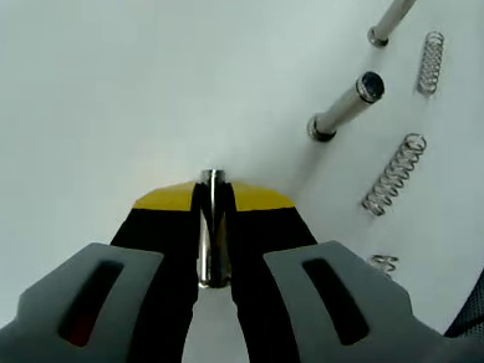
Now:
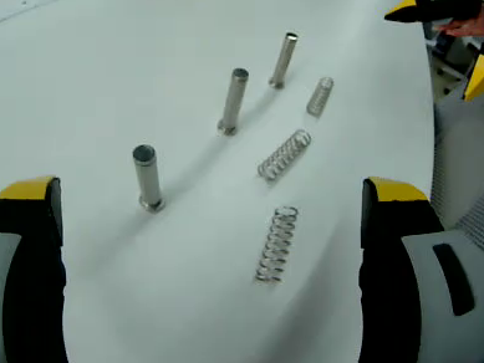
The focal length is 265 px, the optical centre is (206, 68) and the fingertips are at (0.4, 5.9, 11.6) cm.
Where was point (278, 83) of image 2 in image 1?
[381, 40]
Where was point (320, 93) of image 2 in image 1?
[431, 57]
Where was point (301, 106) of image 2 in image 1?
[409, 81]
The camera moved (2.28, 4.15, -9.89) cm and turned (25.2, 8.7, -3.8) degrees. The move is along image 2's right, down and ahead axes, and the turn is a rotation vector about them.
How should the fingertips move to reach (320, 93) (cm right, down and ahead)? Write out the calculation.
In image 1: (431, 57)
Lens distortion: significant, but it mostly cancels in the depth
Without the rotation = (431, 57) rotated by (-25.2, -8.7, 3.8) degrees = (382, 188)
Shift in y = 188 − 93 = 95 px
Pixels from centre = 188 − 68 = 120 px
Depth = (focal length × move down − pixels from centre × move ahead) / shift = (265 × 4.15 − 120 × (-9.89)) / 95 = (1099.75 − (-1186.8)) / 95 = 2286.55 / 95 = 24.1 cm
Right of the camera ≈ 11.1 cm
Down from the camera ≈ 2.5 cm
From the fingertips = (right, down, depth) − fingertips = (11.1, 2.5, 24.1) − (0.4, 5.9, 11.6) = (10.7, -3.4, 12.5) cm
Between the fingers? no
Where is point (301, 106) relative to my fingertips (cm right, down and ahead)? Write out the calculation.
In image 1: (409, 81)
Lens distortion: significant, but it mostly cancels in the depth
Without the rotation = (409, 81) rotated by (-25.2, -8.7, 3.8) degrees = (368, 214)
Shift in y = 214 − 106 = 108 px
Pixels from centre = 214 − 68 = 146 px
Depth = (focal length × move down − pixels from centre × move ahead) / shift = (265 × 4.15 − 146 × (-9.89)) / 108 = (1099.75 − (-1443.94)) / 108 = 2543.69 / 108 = 23.6 cm
Right of the camera ≈ 8.9 cm
Down from the camera ≈ 3.6 cm
From the fingertips = (right, down, depth) − fingertips = (8.9, 3.6, 23.6) − (0.4, 5.9, 11.6) = (8.5, -2.3, 12.0) cm
Between the fingers? no
